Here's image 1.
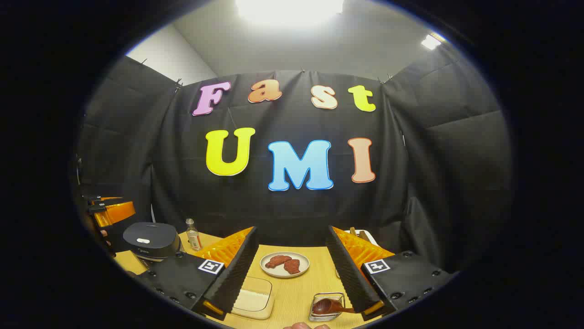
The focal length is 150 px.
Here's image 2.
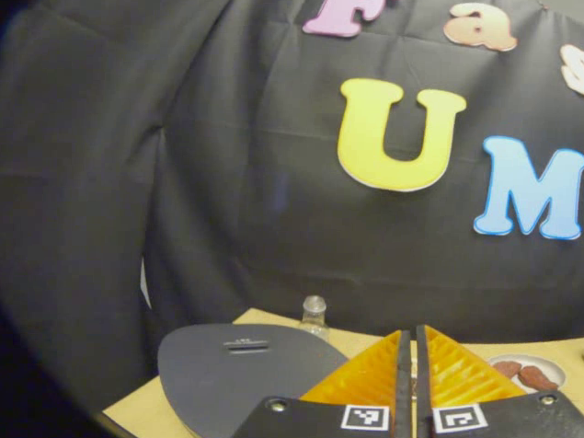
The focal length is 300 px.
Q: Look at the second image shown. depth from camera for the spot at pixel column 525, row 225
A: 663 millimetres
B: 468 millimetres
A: A
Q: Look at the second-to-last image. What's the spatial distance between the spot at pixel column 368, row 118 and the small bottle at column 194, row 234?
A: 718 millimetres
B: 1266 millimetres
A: B
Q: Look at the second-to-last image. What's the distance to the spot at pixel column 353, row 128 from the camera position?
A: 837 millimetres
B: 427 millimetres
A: A
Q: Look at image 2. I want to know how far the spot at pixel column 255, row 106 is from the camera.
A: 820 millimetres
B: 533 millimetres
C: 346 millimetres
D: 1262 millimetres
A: A
